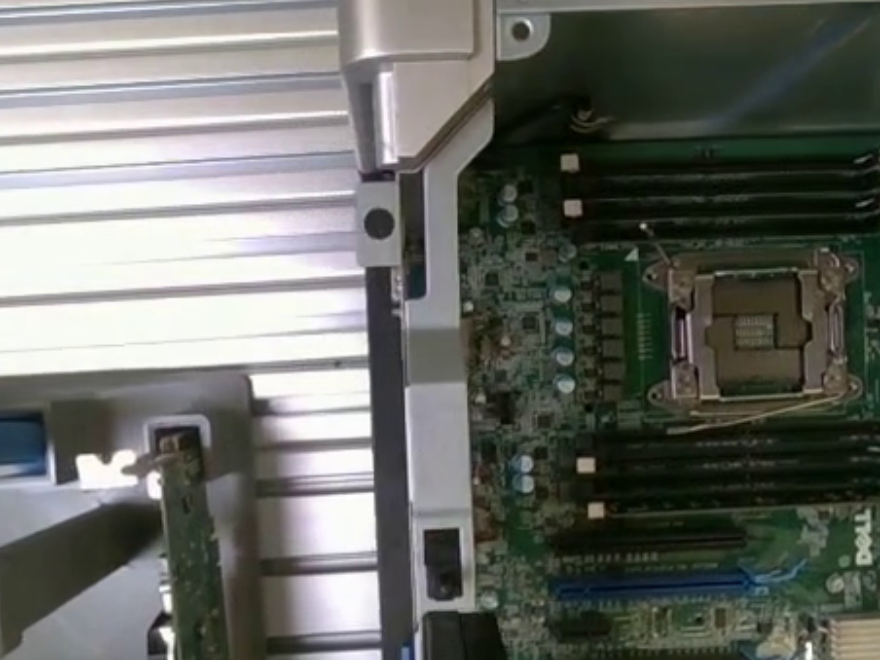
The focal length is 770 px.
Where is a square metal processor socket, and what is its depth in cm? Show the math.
Location: (758, 318)
Endpoints: (670, 335), (845, 329)
Apparent span = sqrt((845 - 670)^2 + (335 - 329)^2) = 175 px
Real span: about 8.2 cm
Distance = focal length * real span / apparent span = 770 * 8.2 / 175 = 36.1 cm
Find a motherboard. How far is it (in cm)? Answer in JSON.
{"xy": [748, 366], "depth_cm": 35.5}
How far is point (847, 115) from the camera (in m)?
0.337
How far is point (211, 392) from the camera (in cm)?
37.4
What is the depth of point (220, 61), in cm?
37.5
